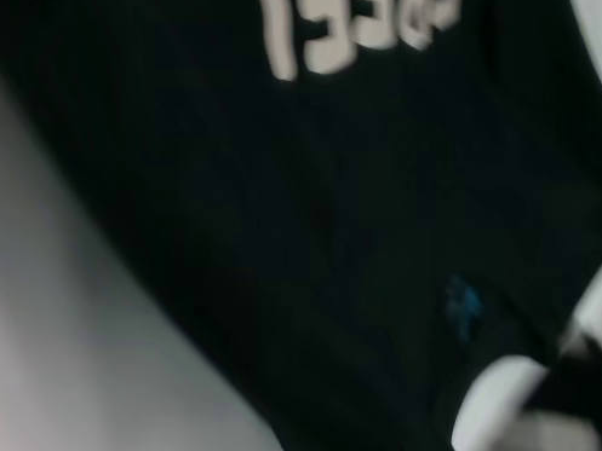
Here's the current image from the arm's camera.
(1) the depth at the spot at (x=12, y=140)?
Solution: 0.184 m
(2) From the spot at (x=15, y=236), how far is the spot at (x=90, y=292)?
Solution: 0.026 m
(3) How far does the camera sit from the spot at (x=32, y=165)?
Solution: 0.188 m
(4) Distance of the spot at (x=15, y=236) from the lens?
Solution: 0.184 m
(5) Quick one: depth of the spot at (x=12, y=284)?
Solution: 0.183 m
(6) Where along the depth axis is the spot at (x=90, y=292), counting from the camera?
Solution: 0.200 m
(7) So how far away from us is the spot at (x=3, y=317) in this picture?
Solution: 0.180 m
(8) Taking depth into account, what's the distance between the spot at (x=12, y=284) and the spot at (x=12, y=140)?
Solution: 0.036 m
